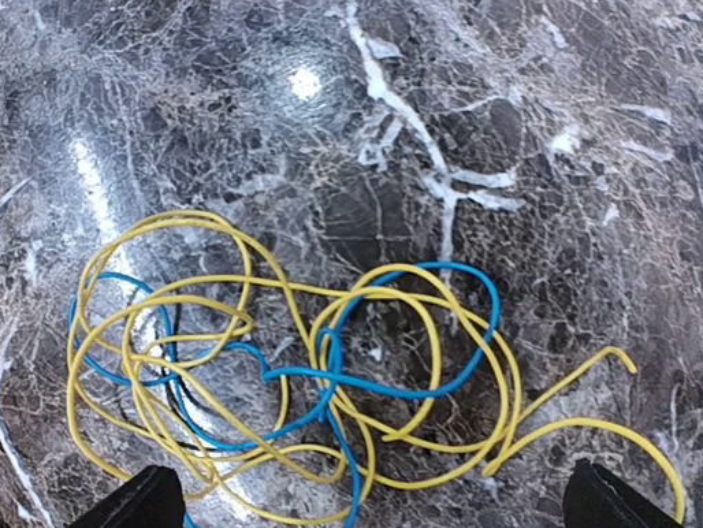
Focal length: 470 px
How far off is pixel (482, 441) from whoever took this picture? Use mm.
146 mm
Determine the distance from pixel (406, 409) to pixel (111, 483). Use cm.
12.1 cm
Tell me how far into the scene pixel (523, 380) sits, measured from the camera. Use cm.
14.6 cm
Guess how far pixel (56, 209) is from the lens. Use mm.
168 mm
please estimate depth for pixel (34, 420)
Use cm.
16.1 cm
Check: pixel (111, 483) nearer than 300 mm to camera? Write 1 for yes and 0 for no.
1
